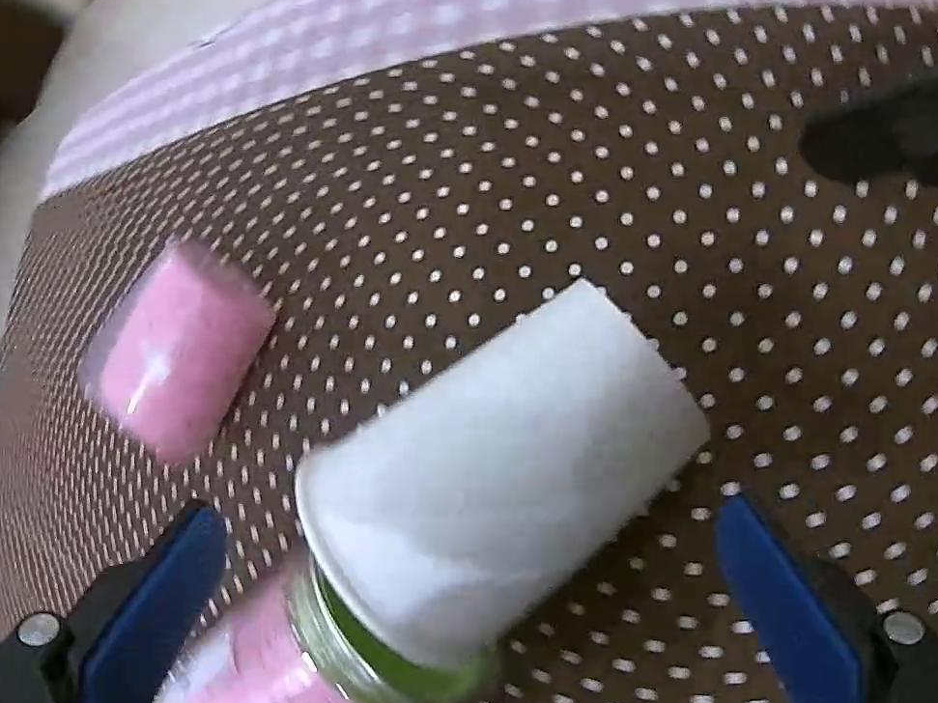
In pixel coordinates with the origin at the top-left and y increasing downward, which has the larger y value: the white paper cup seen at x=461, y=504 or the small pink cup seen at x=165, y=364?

the white paper cup

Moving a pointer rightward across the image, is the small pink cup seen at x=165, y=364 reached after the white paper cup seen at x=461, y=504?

no

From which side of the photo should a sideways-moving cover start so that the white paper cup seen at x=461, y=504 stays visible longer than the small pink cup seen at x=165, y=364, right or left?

left

